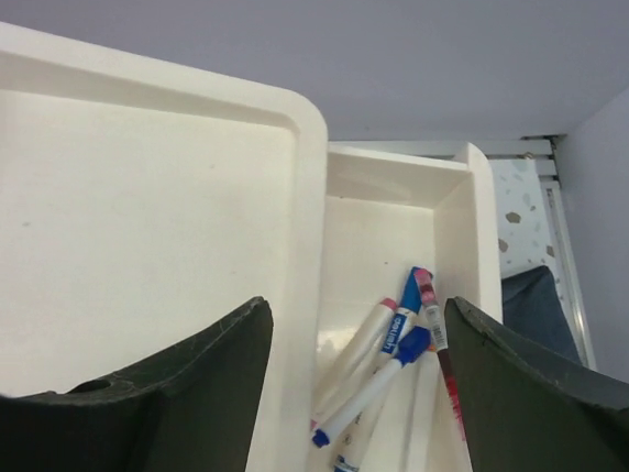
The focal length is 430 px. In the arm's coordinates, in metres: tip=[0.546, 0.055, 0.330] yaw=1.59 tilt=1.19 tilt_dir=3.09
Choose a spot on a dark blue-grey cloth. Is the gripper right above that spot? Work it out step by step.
Dark blue-grey cloth: pixel (540, 304)
Where the gripper would land: (324, 348)
Offset right in the image ≈ 0.246 m
Offset up in the image ≈ 0.064 m
Image right, in the arm's axes = (cos(yaw), sin(yaw)) = (cos(1.59), sin(1.59)) = (-0.019, 1.000)
Image up, in the arm's axes = (-sin(yaw), cos(yaw)) = (-1.000, -0.019)
Move = offset right × image right + offset up × image up = 0.246 × (-0.019, 1.000) + 0.064 × (-1.000, -0.019) = (-0.069, 0.245) m
Goal = tip + move = (0.546, 0.055) + (-0.069, 0.245) = (0.477, 0.300) m
Distance to move = √((-0.069)² + 0.245²) = 0.255 m
Lined up (within 0.02 m)? 0.255 ≥ 0.02, so no
